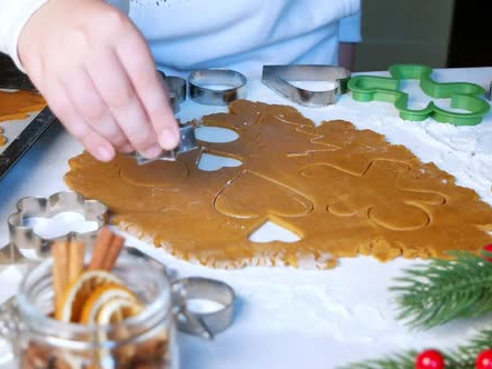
depth of the spot at pixel x=195, y=109 relative to the heart shape cut in dough @ x=263, y=203, how much more
17.0cm
Going by depth from the camera, is the spot at pixel x=192, y=9 the nearer one relative to the spot at pixel x=426, y=168?
no
The green plastic cookie cutter @ x=430, y=88: more than 50cm from the lens or not?
yes
At what distance from the camera does the spot at pixel x=11, y=99 appear?
107.7cm
How far apart are the spot at pixel x=11, y=99 and the green plastic cookie cutter @ x=430, y=88 in real space, point to point?
38.3cm
how far apart the heart shape cut in dough @ x=263, y=203 and the spot at pixel x=192, y=9
32.4cm
